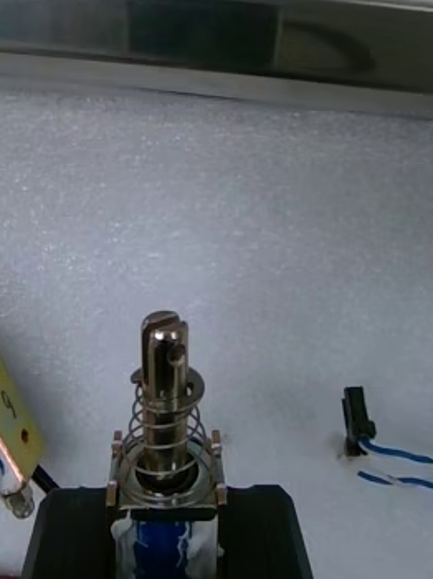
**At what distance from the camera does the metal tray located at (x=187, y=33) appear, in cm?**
about 8.6 cm

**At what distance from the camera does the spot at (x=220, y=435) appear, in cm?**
about 14.1 cm

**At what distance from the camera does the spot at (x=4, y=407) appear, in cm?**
about 12.7 cm

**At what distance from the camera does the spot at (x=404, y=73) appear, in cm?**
about 9.0 cm

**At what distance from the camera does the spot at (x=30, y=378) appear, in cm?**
about 13.6 cm

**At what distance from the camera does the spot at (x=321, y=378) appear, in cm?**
about 13.8 cm

